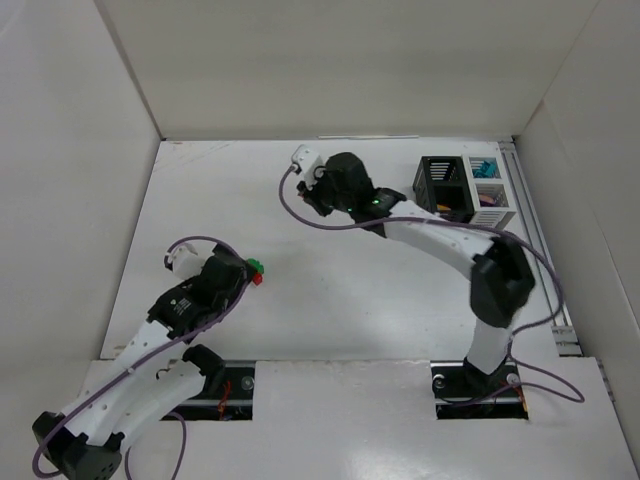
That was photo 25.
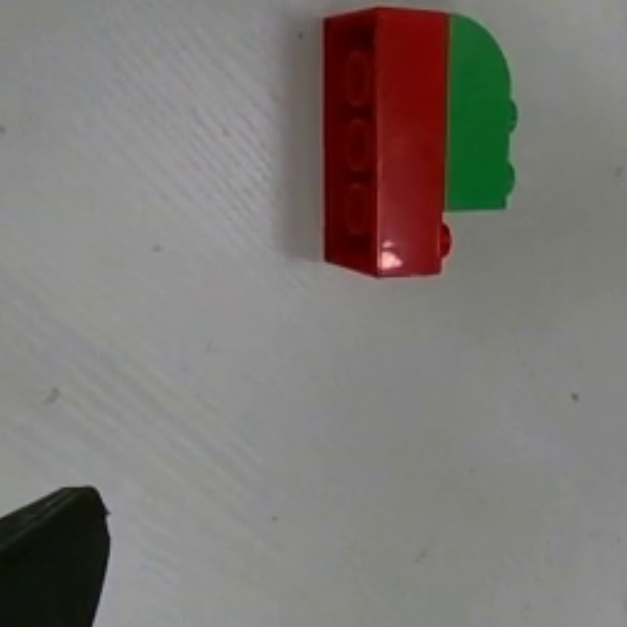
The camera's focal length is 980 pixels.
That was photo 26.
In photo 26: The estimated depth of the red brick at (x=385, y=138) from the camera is 23.1 cm.
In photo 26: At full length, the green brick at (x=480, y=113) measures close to 4.5 cm.
